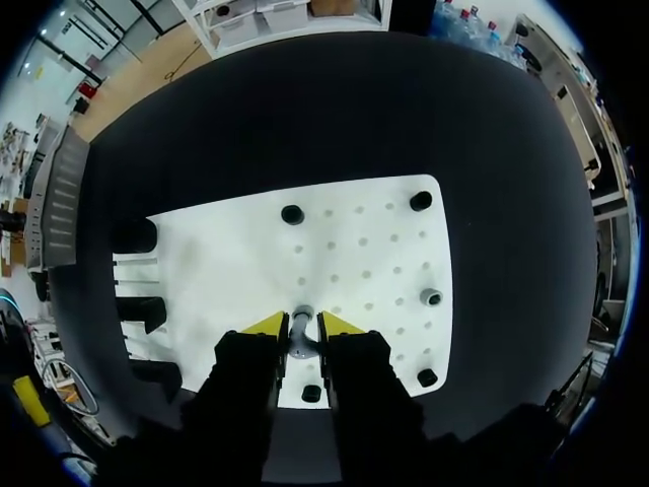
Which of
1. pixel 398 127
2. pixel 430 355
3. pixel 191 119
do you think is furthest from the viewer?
pixel 191 119

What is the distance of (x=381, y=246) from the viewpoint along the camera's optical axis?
126mm

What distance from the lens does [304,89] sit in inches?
5.81

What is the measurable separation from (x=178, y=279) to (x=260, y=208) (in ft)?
0.28

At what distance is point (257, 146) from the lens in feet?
0.48

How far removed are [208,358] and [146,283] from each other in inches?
3.33

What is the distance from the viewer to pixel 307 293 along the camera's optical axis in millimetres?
128

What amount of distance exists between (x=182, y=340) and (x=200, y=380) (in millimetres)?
39

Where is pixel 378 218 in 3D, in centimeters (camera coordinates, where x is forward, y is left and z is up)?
(12.7, -4.1, 1.1)

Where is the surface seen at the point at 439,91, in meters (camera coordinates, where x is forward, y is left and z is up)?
(0.134, -0.116, 0.131)

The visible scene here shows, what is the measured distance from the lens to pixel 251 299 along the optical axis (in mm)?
132

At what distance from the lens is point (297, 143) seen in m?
0.14

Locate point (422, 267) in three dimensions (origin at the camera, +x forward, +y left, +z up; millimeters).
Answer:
(122, -70, -19)

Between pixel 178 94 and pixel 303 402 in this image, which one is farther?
pixel 178 94

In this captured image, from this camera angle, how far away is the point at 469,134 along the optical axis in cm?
12.9

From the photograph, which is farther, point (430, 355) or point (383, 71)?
point (383, 71)

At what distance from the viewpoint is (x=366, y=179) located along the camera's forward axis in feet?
0.43

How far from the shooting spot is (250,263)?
134 mm

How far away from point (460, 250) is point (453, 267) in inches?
0.53

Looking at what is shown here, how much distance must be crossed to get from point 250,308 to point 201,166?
11.8cm

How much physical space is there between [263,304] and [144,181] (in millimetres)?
171

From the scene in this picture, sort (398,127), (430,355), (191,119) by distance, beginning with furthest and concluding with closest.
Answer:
(191,119) > (398,127) > (430,355)
